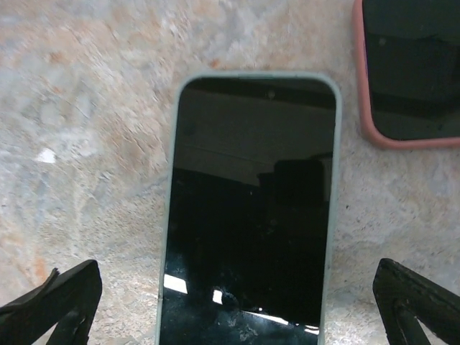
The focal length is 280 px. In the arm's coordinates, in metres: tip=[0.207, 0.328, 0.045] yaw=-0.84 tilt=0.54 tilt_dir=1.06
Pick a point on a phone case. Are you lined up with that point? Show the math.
Phone case: at (261, 75)
Where the gripper would land: (251, 255)
Error right in the image ≈ 0.005 m
Error up in the image ≈ 0.079 m
Image right, in the arm's axes = (cos(yaw), sin(yaw)) = (cos(-0.84), sin(-0.84)) = (0.667, -0.745)
Image up, in the arm's axes = (-sin(yaw), cos(yaw)) = (0.745, 0.667)
Move = error right * image right + error up * image up = 0.005 * (0.667, -0.745) + 0.079 * (0.745, 0.667) = (0.062, 0.049) m
Goal = tip + move = (0.207, 0.328) + (0.062, 0.049) = (0.269, 0.377) m
Distance to move = sqrt(0.062^2 + 0.049^2) = 0.079 m
Lined up (within 0.02 m)? 0.079 >= 0.02, so no
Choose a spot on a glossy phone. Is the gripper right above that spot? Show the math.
Glossy phone: at (251, 203)
Where the gripper would land: (251, 255)
Error right in the image ≈ 0.000 m
Error up in the image ≈ 0.023 m
Image right, in the arm's axes = (cos(yaw), sin(yaw)) = (cos(-0.84), sin(-0.84)) = (0.667, -0.745)
Image up, in the arm's axes = (-sin(yaw), cos(yaw)) = (0.745, 0.667)
Move = error right * image right + error up * image up = 0.000 * (0.667, -0.745) + 0.023 * (0.745, 0.667) = (0.017, 0.015) m
Goal = tip + move = (0.207, 0.328) + (0.017, 0.015) = (0.224, 0.343) m
Distance to move = sqrt(0.017^2 + 0.015^2) = 0.023 m
Lined up (within 0.02 m)? 0.023 >= 0.02, so no
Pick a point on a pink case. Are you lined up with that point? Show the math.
Pink case: at (371, 133)
Where the gripper would land: (251, 255)
Error right in the image ≈ 0.050 m
Error up in the image ≈ 0.052 m
Image right, in the arm's axes = (cos(yaw), sin(yaw)) = (cos(-0.84), sin(-0.84)) = (0.667, -0.745)
Image up, in the arm's axes = (-sin(yaw), cos(yaw)) = (0.745, 0.667)
Move = error right * image right + error up * image up = 0.050 * (0.667, -0.745) + 0.052 * (0.745, 0.667) = (0.072, -0.003) m
Goal = tip + move = (0.207, 0.328) + (0.072, -0.003) = (0.279, 0.325) m
Distance to move = sqrt(0.072^2 + (-0.003)^2) = 0.072 m
Lined up (within 0.02 m)? 0.072 >= 0.02, so no
